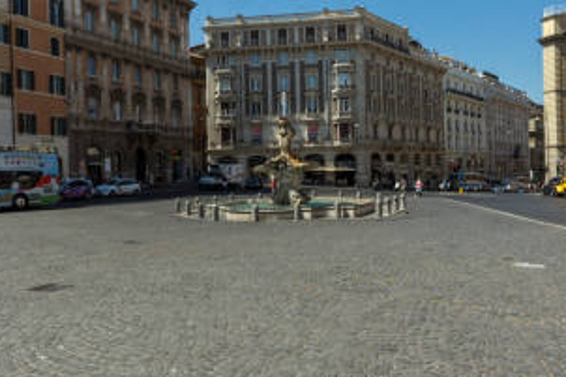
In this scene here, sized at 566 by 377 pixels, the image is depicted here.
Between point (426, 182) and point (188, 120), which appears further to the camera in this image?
point (426, 182)

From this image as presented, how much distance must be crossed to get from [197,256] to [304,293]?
4.38m

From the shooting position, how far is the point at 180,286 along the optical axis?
8756mm

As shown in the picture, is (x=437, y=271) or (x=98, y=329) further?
(x=437, y=271)

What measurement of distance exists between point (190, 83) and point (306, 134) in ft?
53.7

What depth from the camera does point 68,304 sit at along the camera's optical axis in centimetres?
751

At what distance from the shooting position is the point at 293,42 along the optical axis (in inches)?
2751

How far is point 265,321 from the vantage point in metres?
6.63

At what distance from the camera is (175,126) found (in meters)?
60.5

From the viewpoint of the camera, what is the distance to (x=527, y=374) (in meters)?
5.02

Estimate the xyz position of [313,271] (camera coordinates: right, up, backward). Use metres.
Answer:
(0.54, -1.46, -10.05)

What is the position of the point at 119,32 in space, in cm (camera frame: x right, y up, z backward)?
(-1617, 1533, -5277)

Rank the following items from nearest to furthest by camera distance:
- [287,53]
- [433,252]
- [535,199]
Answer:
[433,252]
[535,199]
[287,53]

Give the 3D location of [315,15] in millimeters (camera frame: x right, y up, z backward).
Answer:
(4085, 22133, -69552)

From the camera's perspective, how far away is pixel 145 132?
2132 inches

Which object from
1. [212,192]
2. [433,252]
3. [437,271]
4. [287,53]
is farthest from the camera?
[287,53]

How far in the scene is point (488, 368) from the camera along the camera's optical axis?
5.15 m

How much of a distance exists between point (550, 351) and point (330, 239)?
31.7ft

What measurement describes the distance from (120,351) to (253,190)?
4445 cm

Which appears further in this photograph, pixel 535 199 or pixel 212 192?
pixel 212 192

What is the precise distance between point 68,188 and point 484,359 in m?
36.1

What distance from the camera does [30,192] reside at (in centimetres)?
2896

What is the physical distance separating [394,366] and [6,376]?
3.49 metres
